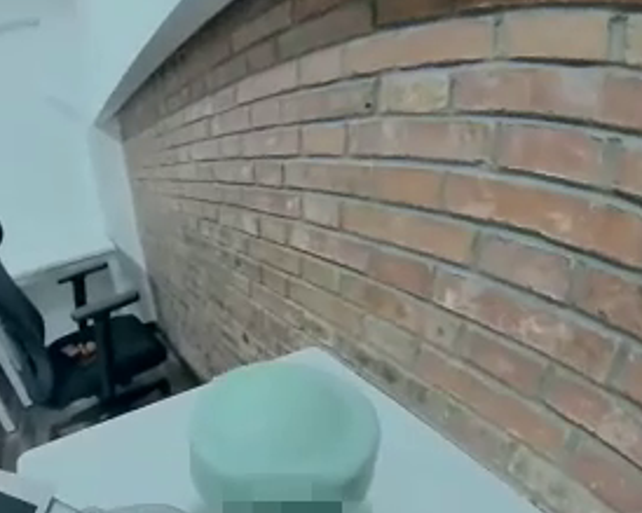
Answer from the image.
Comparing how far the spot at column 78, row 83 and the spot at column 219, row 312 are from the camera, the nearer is the spot at column 219, row 312.
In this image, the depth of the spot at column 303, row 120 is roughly 63.9 centimetres.
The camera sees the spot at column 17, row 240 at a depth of 169.4 centimetres.
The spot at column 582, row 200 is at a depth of 31.8 centimetres.
